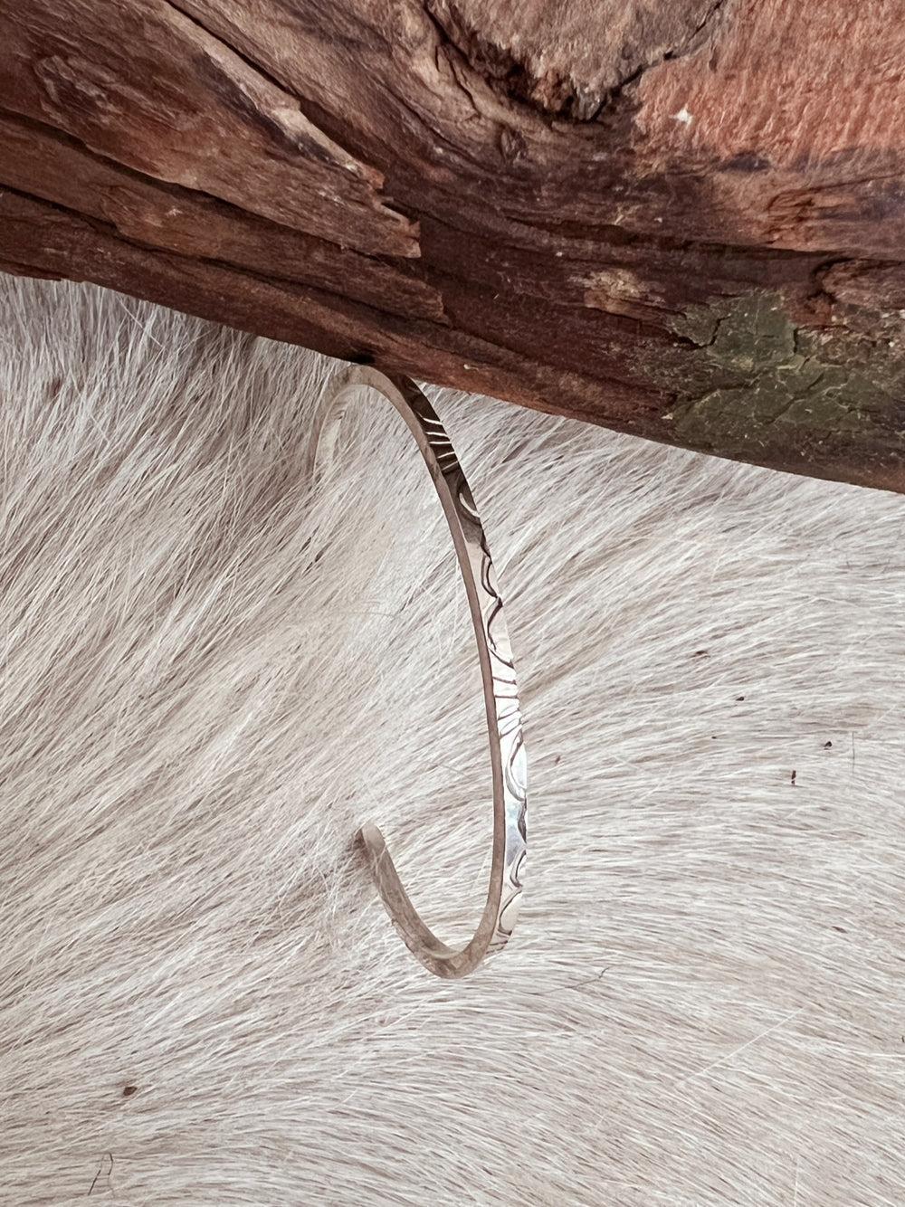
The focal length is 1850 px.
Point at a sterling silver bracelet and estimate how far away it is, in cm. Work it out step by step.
Position in the image: (490, 676)
Edge pixels: (413, 382), (481, 961)
Size in the image = √((481 - 413)² + (961 - 382)²) = 583 px
Real size ≈ 5.8 cm
Depth = focal length · real size / size in the image = 1850 · 5.8 / 583 = 18.4 cm
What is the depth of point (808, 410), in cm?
17.0
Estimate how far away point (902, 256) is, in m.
0.159
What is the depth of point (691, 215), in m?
0.160
